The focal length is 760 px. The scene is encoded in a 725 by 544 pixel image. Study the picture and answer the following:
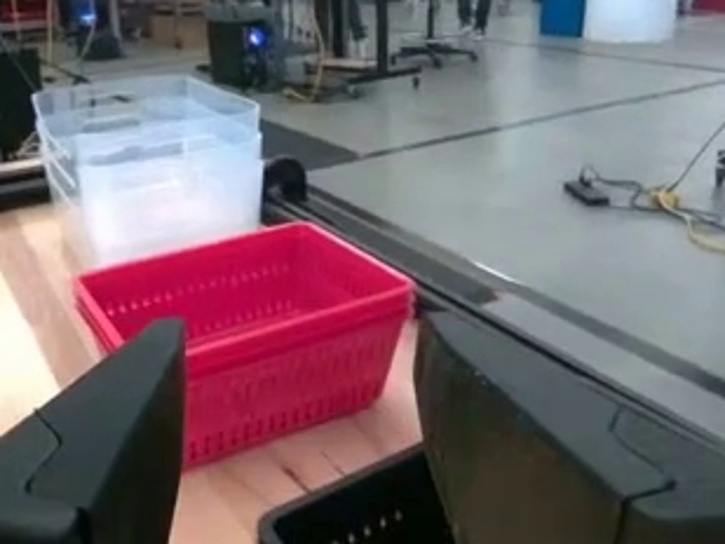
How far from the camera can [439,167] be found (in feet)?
12.36

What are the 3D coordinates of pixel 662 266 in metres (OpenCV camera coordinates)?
(0.981, -0.026, 2.753)

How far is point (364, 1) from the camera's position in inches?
208.17

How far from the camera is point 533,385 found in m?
0.09

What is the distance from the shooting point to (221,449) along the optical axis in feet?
1.23

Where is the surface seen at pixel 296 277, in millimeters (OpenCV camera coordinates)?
(-42, 3, 478)

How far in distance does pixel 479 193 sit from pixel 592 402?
3391 millimetres

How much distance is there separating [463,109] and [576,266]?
2157 mm

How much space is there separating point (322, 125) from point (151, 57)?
1.31 m

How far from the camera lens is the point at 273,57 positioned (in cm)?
517.5

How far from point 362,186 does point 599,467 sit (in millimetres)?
3476

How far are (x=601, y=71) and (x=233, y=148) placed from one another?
5.12m

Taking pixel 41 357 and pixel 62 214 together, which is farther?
pixel 62 214

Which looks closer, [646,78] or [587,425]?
[587,425]

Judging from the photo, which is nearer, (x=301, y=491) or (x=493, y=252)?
(x=301, y=491)

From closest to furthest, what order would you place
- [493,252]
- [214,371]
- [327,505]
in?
[327,505] < [214,371] < [493,252]

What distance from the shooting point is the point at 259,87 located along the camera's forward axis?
526.2 cm

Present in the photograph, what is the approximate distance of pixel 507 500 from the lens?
3.44 inches

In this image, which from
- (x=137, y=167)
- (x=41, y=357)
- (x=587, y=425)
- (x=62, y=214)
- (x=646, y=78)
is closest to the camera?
(x=587, y=425)

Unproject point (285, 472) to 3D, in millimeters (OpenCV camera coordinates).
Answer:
(-39, 97, 376)

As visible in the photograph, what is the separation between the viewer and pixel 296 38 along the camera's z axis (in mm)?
5247

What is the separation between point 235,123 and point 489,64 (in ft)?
17.81

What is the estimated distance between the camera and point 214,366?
0.34 m
